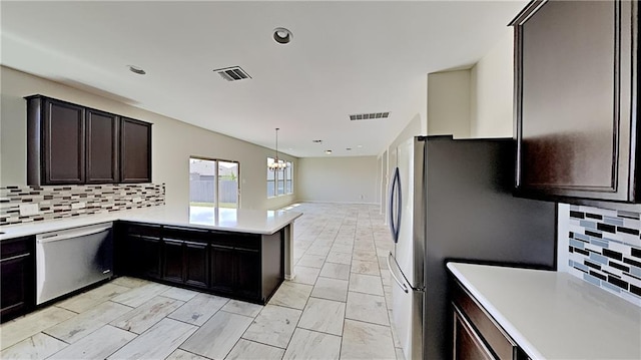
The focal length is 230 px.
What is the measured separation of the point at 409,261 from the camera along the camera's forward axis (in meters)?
1.67

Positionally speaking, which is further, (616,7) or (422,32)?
(422,32)

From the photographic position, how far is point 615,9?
85 centimetres

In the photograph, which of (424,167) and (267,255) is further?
(267,255)

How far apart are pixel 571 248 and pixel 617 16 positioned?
120 centimetres

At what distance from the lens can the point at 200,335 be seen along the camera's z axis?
2051mm

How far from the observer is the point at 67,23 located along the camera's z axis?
175cm

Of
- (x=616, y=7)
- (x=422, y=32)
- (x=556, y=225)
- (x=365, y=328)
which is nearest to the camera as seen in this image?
(x=616, y=7)

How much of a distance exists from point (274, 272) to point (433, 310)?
187cm

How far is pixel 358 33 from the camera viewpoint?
185 centimetres

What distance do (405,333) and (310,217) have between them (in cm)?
609

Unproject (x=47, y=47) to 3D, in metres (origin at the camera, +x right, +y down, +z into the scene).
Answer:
(-2.45, -1.19, 2.08)

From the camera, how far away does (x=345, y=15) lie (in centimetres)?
165

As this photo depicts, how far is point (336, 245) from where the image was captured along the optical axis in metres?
4.77

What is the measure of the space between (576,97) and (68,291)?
4.52m

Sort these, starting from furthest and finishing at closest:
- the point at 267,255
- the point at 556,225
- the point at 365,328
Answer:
the point at 267,255 > the point at 365,328 > the point at 556,225

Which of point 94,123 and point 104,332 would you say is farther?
point 94,123

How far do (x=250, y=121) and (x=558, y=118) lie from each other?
4.58m

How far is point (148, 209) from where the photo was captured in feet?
12.7

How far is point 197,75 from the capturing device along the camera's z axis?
8.63 feet

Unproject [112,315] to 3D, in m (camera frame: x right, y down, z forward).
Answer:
(-2.08, 1.35, 2.31)

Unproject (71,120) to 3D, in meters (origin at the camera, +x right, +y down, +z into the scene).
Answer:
(-2.89, -0.69, 2.69)

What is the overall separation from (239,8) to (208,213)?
8.86 ft
